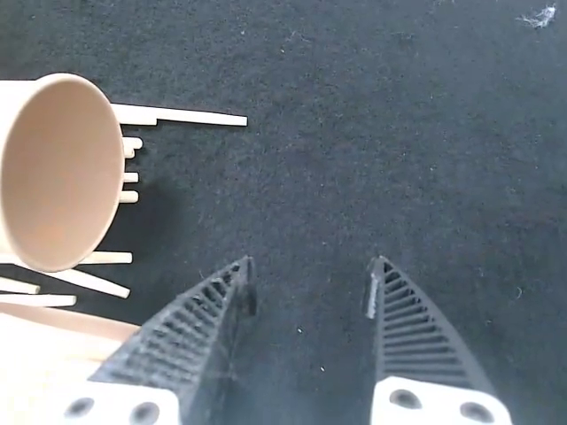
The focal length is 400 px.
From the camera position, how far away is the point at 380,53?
22.5cm

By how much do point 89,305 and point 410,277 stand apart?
0.459 feet

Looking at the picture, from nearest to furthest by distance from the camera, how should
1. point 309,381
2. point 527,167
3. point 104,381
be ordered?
point 104,381, point 309,381, point 527,167

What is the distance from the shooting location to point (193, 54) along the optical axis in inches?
8.86

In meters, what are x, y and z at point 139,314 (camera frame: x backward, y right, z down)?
(-0.172, -0.059, 0.046)

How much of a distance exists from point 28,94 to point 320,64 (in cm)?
14.8

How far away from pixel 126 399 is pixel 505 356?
15.4 cm

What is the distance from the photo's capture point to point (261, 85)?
0.713 feet

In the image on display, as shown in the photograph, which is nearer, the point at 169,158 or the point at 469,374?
the point at 469,374

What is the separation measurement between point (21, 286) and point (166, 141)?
0.091 metres

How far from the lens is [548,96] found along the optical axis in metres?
0.214

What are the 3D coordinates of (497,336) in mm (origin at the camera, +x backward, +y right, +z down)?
(-169, 92, 54)

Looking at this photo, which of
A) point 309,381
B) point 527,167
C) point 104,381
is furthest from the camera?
point 527,167

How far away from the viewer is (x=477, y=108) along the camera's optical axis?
0.692 feet

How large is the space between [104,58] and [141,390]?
0.199 m

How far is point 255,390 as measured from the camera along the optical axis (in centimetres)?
16.3

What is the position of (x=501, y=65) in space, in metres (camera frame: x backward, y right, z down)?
(-0.222, 0.122, -0.078)

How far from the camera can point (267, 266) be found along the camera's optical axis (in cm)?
17.9

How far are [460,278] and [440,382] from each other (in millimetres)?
105

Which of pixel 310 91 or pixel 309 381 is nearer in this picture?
pixel 309 381

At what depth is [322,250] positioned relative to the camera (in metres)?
0.182

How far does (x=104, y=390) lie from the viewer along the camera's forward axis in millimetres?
78
